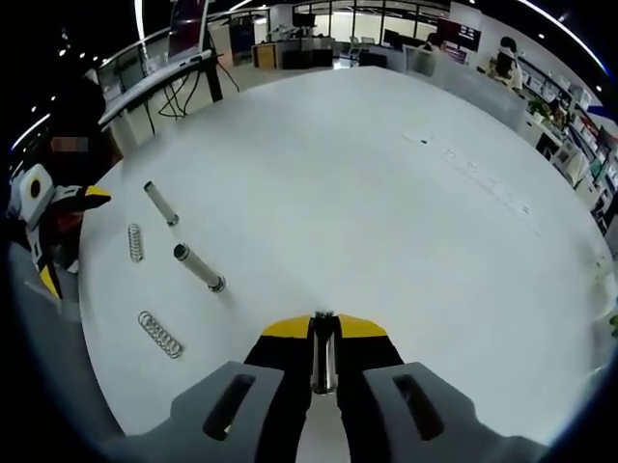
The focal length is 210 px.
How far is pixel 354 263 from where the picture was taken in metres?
0.171

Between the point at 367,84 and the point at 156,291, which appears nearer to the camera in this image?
the point at 156,291

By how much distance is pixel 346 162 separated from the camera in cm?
25.4

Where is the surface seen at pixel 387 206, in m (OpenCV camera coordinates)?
(0.076, -0.021, 0.209)

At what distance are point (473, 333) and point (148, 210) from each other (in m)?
0.406

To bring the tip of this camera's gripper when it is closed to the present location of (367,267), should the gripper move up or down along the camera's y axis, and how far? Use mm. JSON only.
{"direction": "up", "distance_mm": 26}

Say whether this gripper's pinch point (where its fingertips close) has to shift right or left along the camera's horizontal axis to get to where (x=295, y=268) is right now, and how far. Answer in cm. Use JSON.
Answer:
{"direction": "left", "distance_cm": 2.2}

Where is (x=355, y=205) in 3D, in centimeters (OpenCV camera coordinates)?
(4.0, -2.1, 21.0)

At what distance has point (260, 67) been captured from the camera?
350.7 centimetres

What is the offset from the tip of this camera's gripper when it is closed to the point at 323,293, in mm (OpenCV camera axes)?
(1, -8, 31)

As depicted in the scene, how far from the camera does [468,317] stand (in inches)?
5.26

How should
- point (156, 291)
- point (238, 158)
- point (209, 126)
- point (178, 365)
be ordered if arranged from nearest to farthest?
point (178, 365)
point (156, 291)
point (238, 158)
point (209, 126)

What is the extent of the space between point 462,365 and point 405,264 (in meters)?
0.112

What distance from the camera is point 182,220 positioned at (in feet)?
0.660

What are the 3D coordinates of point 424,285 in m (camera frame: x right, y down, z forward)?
(0.094, 0.052, 0.156)

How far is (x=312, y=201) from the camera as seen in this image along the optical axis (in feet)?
0.703

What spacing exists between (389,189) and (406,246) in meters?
0.076

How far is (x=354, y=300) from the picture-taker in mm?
152

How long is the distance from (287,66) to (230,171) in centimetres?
463.5

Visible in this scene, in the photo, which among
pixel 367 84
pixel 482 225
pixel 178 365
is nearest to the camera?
pixel 178 365

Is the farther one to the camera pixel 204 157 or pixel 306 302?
pixel 204 157

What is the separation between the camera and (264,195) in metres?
0.220

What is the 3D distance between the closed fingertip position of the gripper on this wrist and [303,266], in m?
0.055

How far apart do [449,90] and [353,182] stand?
90.6 cm

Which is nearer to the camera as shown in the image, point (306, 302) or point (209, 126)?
point (306, 302)

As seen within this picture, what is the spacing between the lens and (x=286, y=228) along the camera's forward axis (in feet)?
0.637

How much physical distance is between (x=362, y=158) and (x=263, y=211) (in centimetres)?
15.0
